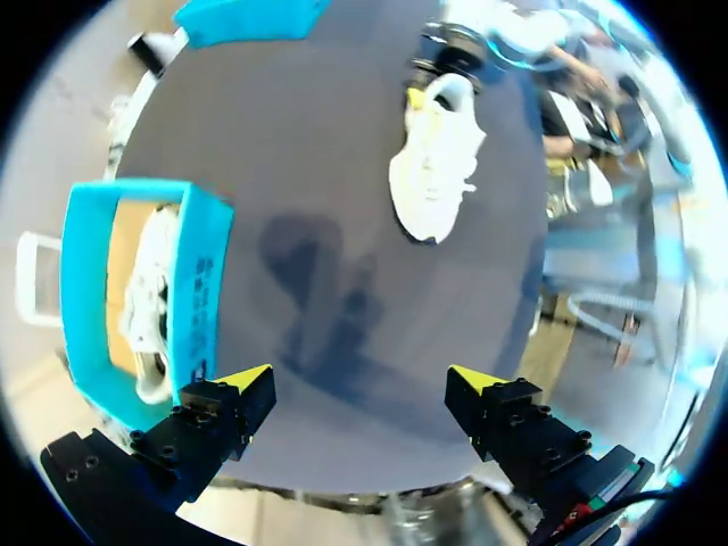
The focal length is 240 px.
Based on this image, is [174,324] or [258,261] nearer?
[174,324]

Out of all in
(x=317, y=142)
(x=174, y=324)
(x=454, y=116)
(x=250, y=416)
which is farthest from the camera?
(x=317, y=142)

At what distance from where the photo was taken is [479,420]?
0.07 m

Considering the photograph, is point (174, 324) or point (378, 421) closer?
point (174, 324)

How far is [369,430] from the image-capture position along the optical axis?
1.323ft

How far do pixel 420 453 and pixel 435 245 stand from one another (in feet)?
1.52

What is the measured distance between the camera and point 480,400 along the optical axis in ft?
0.25

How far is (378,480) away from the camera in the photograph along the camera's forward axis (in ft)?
1.40

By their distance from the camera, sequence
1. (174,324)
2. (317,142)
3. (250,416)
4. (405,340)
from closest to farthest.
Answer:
(250,416)
(174,324)
(317,142)
(405,340)

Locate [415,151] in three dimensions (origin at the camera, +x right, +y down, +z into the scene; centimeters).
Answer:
(7.8, -18.4, 31.1)

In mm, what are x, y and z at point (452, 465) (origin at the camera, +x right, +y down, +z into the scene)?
(241, 503, 466)

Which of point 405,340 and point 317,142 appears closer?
point 317,142

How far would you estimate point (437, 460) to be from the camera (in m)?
0.45

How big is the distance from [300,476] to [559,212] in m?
1.52

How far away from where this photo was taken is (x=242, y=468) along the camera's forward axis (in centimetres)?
36.1

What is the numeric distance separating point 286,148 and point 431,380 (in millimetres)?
483

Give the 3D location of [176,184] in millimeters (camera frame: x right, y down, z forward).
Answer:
(-196, -99, 184)

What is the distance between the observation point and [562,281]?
674 millimetres

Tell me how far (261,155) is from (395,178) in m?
0.22

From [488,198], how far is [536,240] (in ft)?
0.56

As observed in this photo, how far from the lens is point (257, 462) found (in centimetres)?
36.7

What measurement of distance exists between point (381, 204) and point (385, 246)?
0.07 meters

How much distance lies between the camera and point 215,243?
28.3 cm
